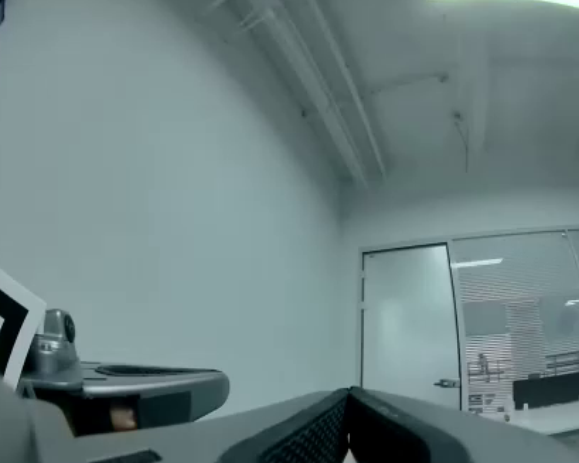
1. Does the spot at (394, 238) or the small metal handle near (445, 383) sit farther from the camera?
the spot at (394, 238)
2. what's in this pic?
A tilted, wide-angle view of a pale-walled room with a closed door beside a window, exposed pipes along the ceiling, and some grey and black equipment along the bottom edge.
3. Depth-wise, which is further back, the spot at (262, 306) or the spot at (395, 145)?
the spot at (395, 145)
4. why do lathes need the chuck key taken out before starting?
If it's left in, the spinning chuck can fling it out and hurt someone.
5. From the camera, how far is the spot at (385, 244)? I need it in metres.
2.04 m
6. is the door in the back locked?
Can't tell from the photo, it only shows that the door is shut.
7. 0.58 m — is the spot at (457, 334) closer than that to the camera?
no
